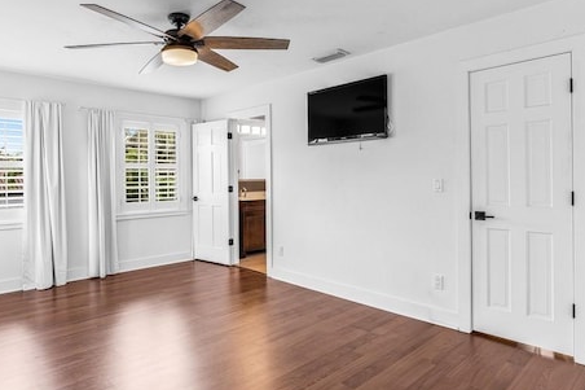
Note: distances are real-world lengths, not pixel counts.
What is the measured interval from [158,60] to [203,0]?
0.68 m

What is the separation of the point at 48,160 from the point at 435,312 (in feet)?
15.0

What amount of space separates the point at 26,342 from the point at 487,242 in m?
3.84

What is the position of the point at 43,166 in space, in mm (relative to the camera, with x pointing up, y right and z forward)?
(346, -3032, 4492)

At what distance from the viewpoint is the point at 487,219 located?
3427 mm

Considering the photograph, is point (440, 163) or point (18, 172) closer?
point (440, 163)

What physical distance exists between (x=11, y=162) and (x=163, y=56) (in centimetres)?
294

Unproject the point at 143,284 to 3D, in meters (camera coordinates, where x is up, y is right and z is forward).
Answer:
(-1.11, -1.87, 4.77)

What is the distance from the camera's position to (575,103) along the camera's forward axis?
9.73ft

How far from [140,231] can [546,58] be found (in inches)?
198

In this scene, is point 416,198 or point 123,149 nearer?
point 416,198

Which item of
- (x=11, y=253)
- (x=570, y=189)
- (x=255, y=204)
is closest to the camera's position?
(x=570, y=189)

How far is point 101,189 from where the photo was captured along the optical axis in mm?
4972

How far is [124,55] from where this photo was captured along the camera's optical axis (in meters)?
3.81

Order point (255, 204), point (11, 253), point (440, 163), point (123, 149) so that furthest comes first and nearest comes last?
1. point (255, 204)
2. point (123, 149)
3. point (11, 253)
4. point (440, 163)

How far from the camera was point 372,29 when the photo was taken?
11.3ft

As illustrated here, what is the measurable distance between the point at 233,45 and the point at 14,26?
188cm

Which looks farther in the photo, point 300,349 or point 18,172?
point 18,172

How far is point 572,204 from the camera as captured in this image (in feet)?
9.89

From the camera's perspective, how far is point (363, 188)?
424 cm

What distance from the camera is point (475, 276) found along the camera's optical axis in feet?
11.5

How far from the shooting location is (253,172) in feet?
26.0

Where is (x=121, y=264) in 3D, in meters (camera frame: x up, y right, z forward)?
(-0.98, -2.43, 5.36)
